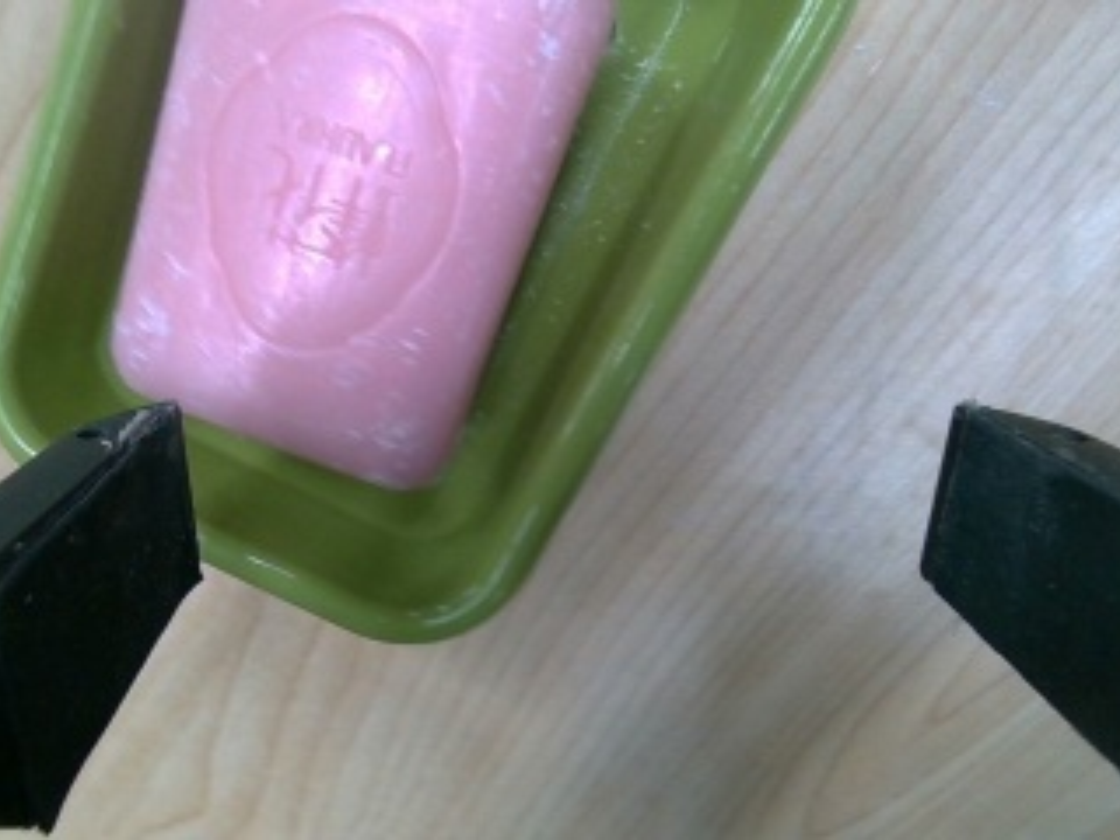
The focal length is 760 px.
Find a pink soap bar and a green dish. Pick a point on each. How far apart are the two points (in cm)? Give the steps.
Pink soap bar: at (369, 117), depth: about 9.3 cm
Green dish: at (400, 565), depth: about 13.2 cm
Offset across the image: about 6.2 cm
Depth offset = 13.2 - 9.3 = 3.9 cm
Total distance = sqrt(offset across the image^2 + depth offset^2) = sqrt(6.2^2 + 3.9^2) = 7.3 cm
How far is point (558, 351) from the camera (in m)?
0.14
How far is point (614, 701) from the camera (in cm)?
16.5
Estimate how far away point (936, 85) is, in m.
0.12
